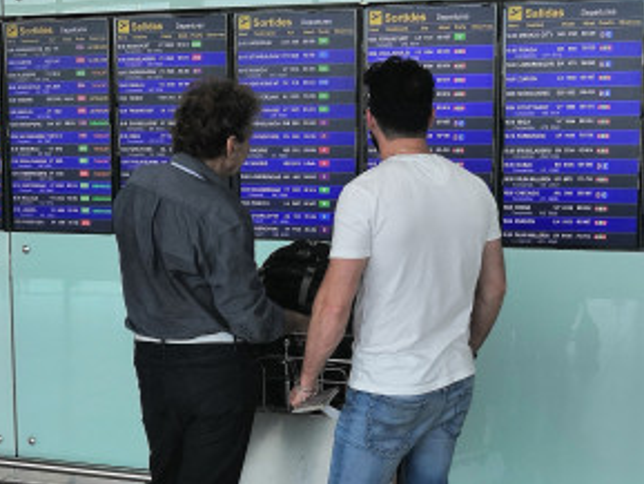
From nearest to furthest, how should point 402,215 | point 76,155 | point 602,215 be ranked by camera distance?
point 402,215, point 602,215, point 76,155

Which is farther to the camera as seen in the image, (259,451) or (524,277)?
(524,277)

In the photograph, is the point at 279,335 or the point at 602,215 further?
the point at 602,215

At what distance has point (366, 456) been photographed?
2.60m

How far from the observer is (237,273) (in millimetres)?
2772

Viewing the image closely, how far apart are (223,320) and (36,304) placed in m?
2.03

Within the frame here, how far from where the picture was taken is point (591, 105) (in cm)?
384

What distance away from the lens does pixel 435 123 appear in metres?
4.01

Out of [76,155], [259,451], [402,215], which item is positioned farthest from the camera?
[76,155]

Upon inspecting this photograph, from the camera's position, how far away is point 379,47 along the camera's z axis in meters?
4.09

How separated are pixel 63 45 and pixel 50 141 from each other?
1.32 feet

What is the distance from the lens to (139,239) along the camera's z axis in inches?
112

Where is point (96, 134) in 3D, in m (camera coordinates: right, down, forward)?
(-0.93, -0.44, 4.52)

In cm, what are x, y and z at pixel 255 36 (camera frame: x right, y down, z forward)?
(-26, -80, 426)

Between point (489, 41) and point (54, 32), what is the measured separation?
1828 millimetres

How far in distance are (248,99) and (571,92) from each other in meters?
1.45

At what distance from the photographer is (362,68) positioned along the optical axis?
4146 mm

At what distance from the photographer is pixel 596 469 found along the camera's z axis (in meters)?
3.86

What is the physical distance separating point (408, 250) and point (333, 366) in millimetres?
676

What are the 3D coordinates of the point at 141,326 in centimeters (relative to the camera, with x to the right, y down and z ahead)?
(-49, 23, 289)

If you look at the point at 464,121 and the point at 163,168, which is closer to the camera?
the point at 163,168

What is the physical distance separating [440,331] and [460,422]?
0.29 meters

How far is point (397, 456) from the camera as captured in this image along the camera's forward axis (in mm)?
2620
